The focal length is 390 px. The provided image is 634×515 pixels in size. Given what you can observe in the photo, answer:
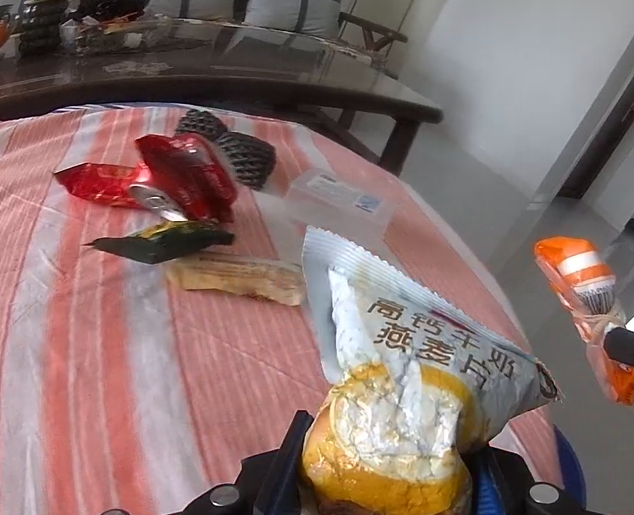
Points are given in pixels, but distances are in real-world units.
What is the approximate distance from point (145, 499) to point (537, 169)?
2.58 meters

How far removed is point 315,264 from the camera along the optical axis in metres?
0.12

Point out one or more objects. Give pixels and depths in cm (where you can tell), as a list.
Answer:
- crushed red can (183, 181): 25.4 cm
- green-yellow wrapper (163, 239): 22.2 cm
- tan wrapper (234, 280): 23.7 cm
- silver-and-yellow oatmeal packet (413, 405): 8.1 cm
- clear lidded box (339, 200)
- striped cloth (36, 347)

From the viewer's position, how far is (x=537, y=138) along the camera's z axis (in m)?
2.11

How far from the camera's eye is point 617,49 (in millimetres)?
1557

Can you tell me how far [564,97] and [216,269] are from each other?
2.48m

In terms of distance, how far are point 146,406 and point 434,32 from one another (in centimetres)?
313.5

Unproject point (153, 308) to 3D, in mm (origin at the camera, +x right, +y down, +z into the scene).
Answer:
(-99, 27, 220)

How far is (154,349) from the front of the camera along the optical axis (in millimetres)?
198

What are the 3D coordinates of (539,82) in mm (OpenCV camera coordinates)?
(1316, -1182, 2025)

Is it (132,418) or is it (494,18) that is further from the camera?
(494,18)

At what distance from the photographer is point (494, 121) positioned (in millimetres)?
2330

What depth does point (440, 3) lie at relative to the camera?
2.45m

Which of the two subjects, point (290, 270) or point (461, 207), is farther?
point (461, 207)

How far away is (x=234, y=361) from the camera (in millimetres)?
208

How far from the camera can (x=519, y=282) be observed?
4.536ft

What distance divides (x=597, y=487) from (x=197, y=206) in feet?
3.65
